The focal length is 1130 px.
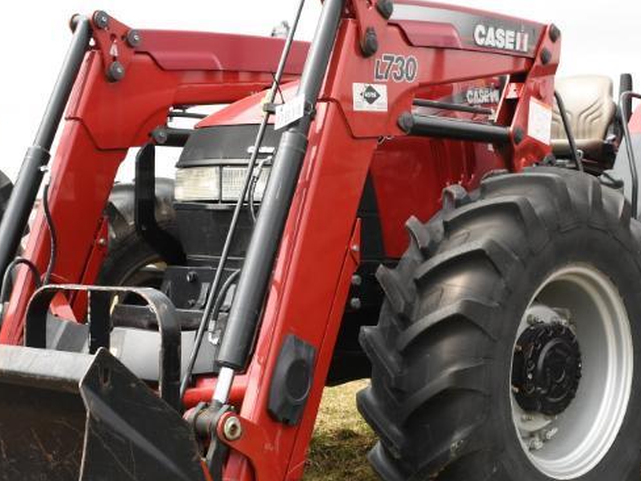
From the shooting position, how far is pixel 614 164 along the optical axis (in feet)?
19.2

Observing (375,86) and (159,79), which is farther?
(159,79)

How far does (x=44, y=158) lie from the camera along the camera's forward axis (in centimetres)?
415

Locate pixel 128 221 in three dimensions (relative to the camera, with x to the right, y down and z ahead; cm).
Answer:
(-85, -8, 508)

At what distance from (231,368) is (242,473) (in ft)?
0.90

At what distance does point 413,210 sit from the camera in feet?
13.8

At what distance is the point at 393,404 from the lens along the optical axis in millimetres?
3244

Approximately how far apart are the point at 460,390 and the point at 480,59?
1375 mm

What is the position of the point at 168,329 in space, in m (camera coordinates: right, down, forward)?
(-0.33, 0.19, 2.46)

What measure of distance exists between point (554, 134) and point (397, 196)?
216 cm

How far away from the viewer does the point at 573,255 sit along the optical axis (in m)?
3.60

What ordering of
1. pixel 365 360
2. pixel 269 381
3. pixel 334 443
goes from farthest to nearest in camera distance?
1. pixel 334 443
2. pixel 365 360
3. pixel 269 381

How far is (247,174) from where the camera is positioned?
3562 mm

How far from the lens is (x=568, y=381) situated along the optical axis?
12.0 feet

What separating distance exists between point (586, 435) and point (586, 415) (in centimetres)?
7

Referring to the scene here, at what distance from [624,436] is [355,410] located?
271 centimetres

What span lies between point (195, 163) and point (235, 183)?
0.78ft

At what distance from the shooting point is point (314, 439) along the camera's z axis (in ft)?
18.1

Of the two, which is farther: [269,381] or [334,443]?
[334,443]

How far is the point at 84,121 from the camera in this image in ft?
14.0

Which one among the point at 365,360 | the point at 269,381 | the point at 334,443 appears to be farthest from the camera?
the point at 334,443

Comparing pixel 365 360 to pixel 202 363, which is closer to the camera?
pixel 202 363

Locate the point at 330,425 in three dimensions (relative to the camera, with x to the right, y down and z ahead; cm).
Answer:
(5, 97, 592)
